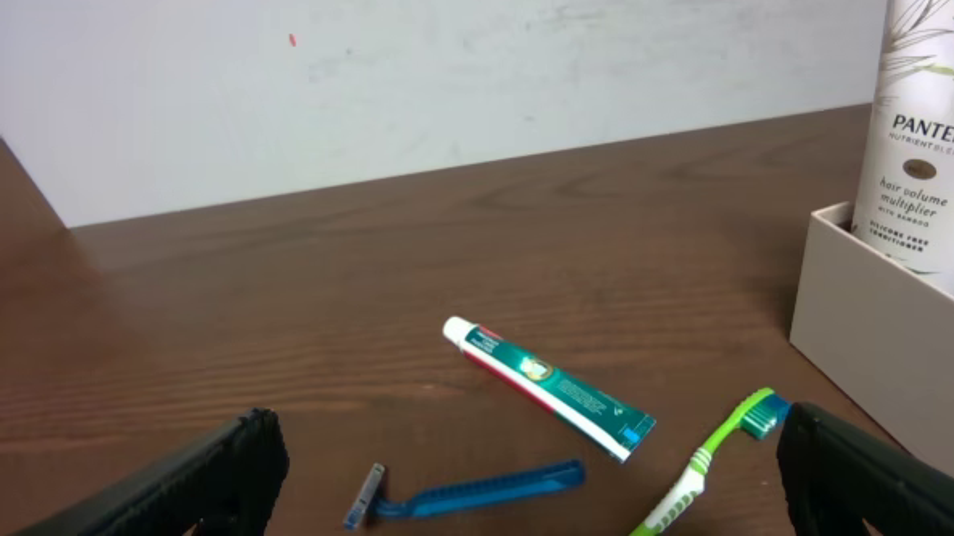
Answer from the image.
Q1. Would the toothpaste tube at 616,425 be described as being to the right of the gripper? Yes or no?
A1. Yes.

Q2. Please indicate whether the gripper jaws are to the right or left of the white Pantene tube at 945,168 in the image.
A2. Left.

Q3. On the screen, to get to the toothpaste tube at 616,425, which vertical direction does the white Pantene tube at 945,168 need to take?
A3. Down.

